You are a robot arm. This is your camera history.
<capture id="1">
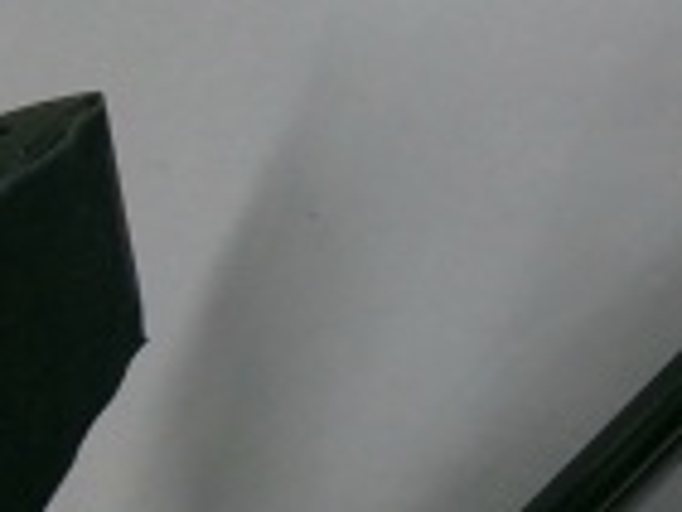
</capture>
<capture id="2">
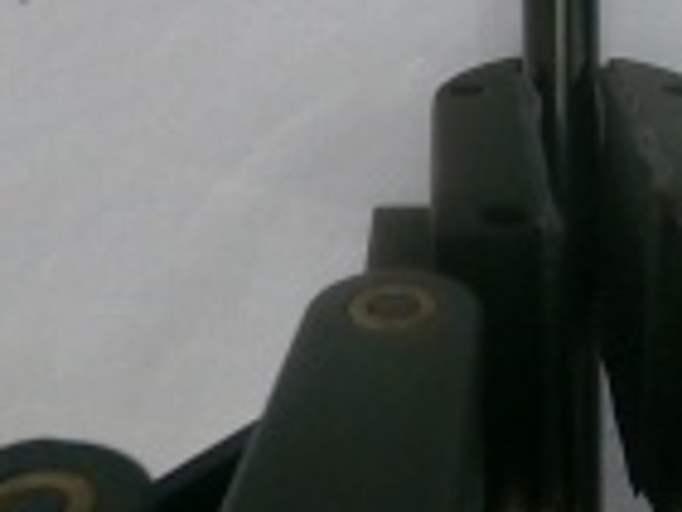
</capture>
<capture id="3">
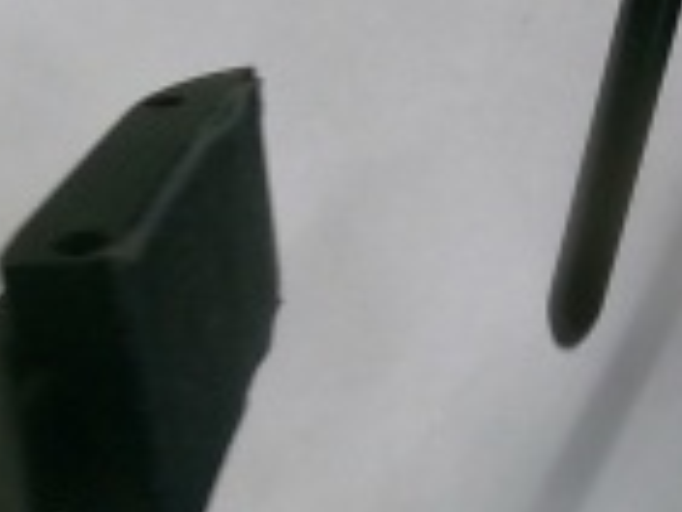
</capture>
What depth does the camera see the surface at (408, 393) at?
190 millimetres

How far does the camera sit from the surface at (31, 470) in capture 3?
77 millimetres

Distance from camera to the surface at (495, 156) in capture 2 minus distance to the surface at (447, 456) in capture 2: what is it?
24 millimetres

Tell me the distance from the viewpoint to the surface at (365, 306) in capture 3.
199 millimetres

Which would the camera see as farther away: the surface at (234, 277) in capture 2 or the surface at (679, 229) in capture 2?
the surface at (234, 277) in capture 2

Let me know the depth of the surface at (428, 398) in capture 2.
70 millimetres

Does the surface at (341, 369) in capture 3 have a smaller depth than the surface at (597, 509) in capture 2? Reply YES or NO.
NO

